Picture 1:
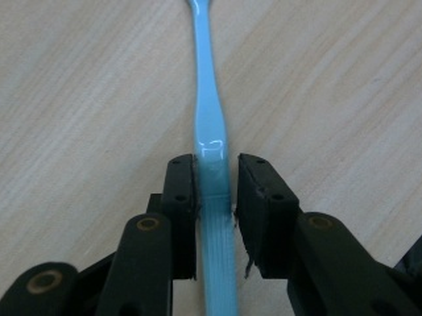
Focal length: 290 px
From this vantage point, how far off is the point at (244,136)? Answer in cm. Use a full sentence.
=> Along the camera's viewing axis, the point at (244,136) is 11.2 centimeters out.
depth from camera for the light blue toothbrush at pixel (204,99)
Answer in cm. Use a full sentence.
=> Relative to the camera, the light blue toothbrush at pixel (204,99) sits at a depth of 10.8 centimeters.
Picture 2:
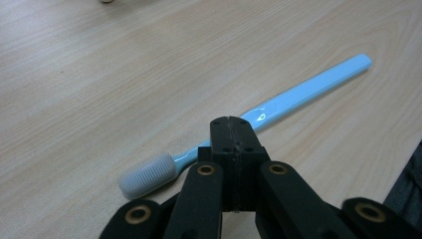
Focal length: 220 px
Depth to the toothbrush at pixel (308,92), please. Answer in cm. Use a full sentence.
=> The toothbrush at pixel (308,92) appears at a camera distance of 14.0 centimeters.
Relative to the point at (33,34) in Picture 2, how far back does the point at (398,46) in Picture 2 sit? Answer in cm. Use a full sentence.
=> The range offset of the point at (398,46) in Picture 2 beyond the point at (33,34) in Picture 2 is 2.7 centimeters.
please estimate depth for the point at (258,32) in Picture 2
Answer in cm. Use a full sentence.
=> Looking through the camera, the point at (258,32) in Picture 2 is about 16.9 centimeters away.
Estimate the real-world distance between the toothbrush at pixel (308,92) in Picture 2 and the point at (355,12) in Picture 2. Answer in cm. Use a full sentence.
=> The real-world distance between the toothbrush at pixel (308,92) in Picture 2 and the point at (355,12) in Picture 2 is approximately 11.7 centimeters.
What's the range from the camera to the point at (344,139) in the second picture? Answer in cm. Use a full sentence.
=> The distance from the camera to the point at (344,139) in the second picture is 12.9 centimeters.
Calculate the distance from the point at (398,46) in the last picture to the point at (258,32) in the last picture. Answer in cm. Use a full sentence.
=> The Euclidean distance from the point at (398,46) in the last picture to the point at (258,32) in the last picture measures 11.6 centimeters.
